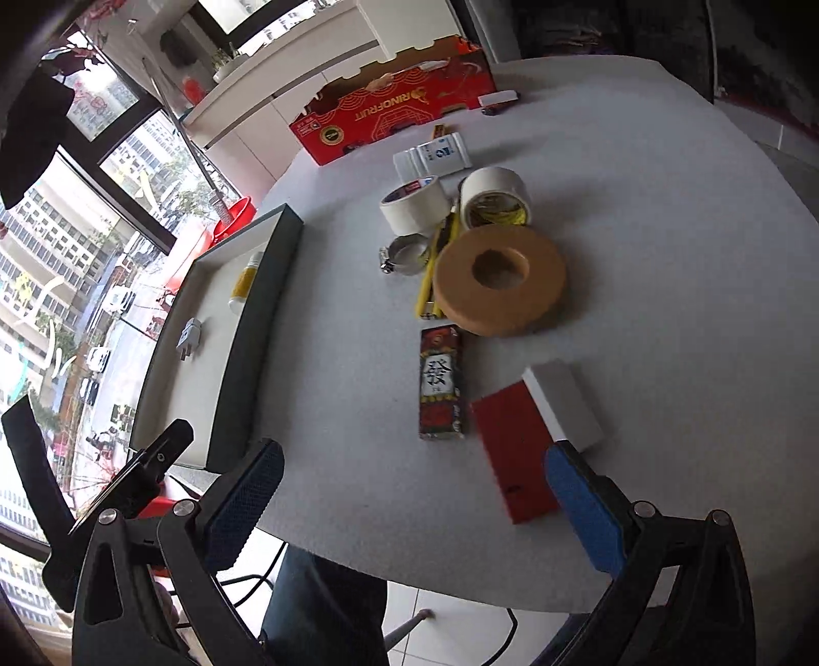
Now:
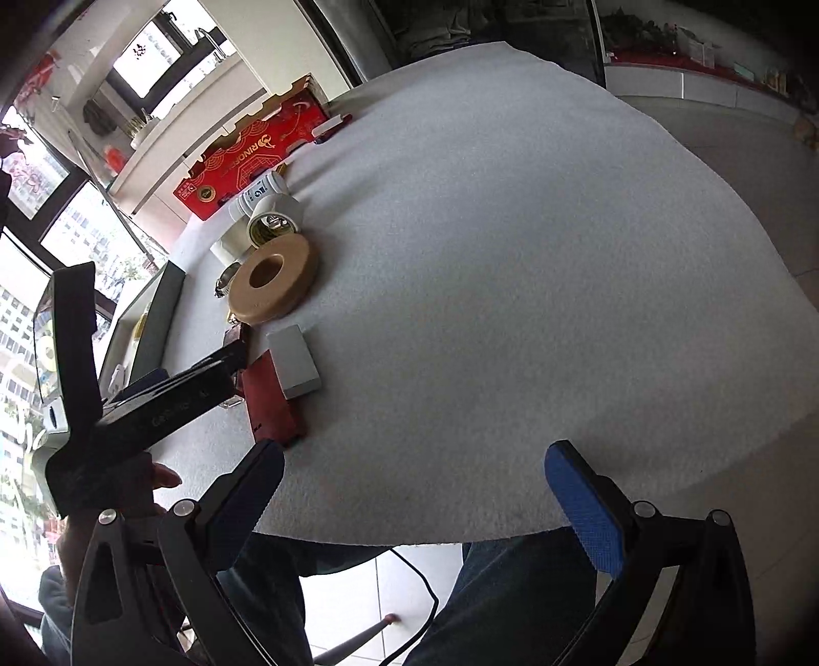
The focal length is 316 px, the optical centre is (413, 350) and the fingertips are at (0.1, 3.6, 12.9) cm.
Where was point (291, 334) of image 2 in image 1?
[560, 371]
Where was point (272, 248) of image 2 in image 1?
[500, 238]
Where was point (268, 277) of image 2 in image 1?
[499, 277]
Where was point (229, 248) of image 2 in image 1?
[415, 215]
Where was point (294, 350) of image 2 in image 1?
[569, 394]
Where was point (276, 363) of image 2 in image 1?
[541, 403]
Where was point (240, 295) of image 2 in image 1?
[458, 291]
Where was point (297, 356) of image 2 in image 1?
[575, 404]
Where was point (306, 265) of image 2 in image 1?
[565, 280]
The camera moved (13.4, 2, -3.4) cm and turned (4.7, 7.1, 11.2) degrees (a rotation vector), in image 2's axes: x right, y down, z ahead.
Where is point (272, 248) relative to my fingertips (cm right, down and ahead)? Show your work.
In image 1: (500, 238)
Lens distortion: too large to triangulate
Depth ≈ 23.4 cm
Right of the camera ≈ -11.7 cm
Down from the camera ≈ -8.5 cm
From the fingertips = (right, down, depth) - fingertips = (-11.7, -8.5, 23.4) - (0.1, 3.6, 12.9) = (-11.8, -12.1, 10.5) cm
Between the fingers? no
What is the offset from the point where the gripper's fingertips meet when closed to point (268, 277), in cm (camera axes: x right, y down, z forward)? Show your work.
In image 1: (499, 277)
Lens distortion: too large to triangulate
Depth ≈ 23.5 cm
Right of the camera ≈ -11.8 cm
Down from the camera ≈ -5.9 cm
From the fingertips = (right, down, depth) - fingertips = (-11.8, -5.9, 23.5) - (0.1, 3.6, 12.9) = (-11.9, -9.5, 10.6) cm
Between the fingers? no
